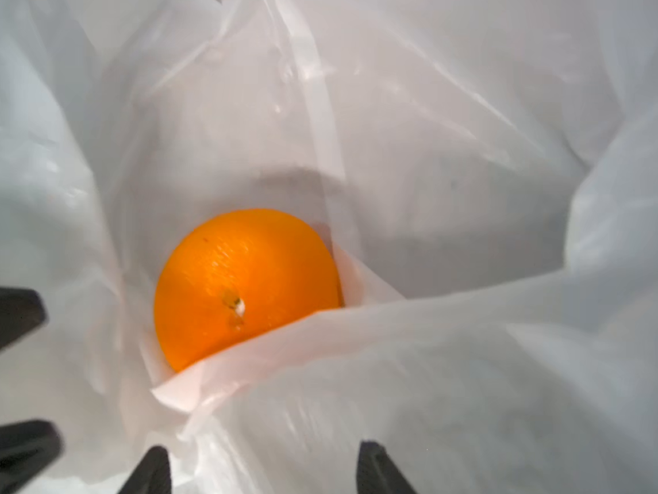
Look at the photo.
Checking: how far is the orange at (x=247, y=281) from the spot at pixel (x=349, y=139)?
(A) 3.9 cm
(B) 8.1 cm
(B)
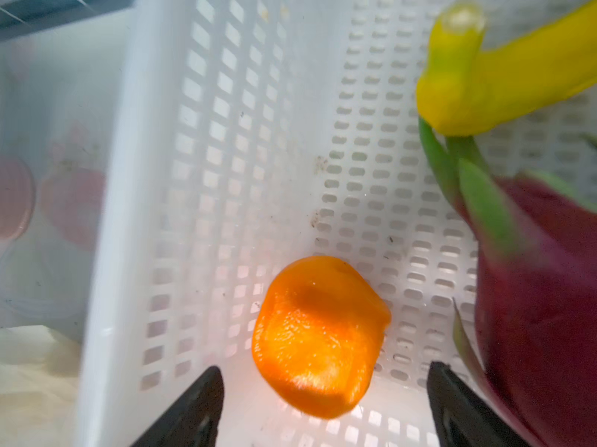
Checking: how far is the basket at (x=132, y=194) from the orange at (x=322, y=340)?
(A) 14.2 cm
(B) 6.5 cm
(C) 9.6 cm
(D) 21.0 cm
(C)
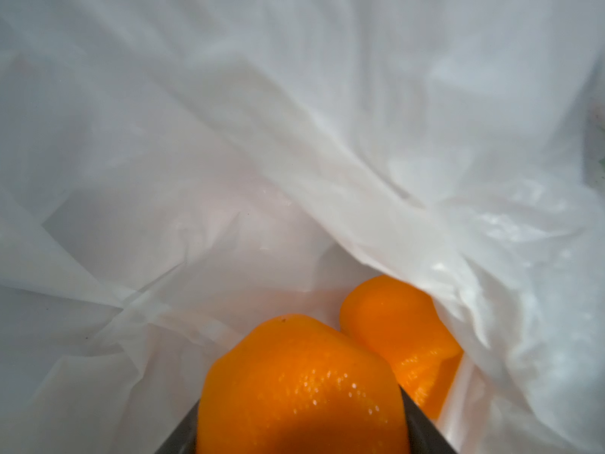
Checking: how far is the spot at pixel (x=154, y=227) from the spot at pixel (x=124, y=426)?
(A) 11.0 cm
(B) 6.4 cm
(A)
